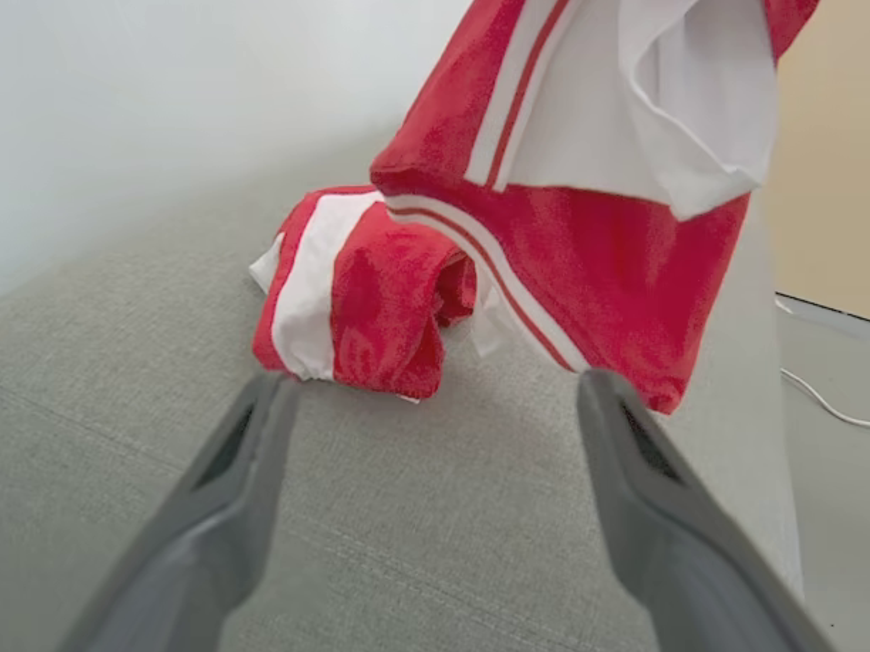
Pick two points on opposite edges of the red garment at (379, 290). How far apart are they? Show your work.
Real size ≈ 15.0 cm
Edge pixels: (255, 267), (472, 307)
Size in the image = √((472 − 255)² + (307 − 267)²) = 221 px
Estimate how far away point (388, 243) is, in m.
0.378
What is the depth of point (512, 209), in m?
0.273
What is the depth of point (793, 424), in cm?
114.6
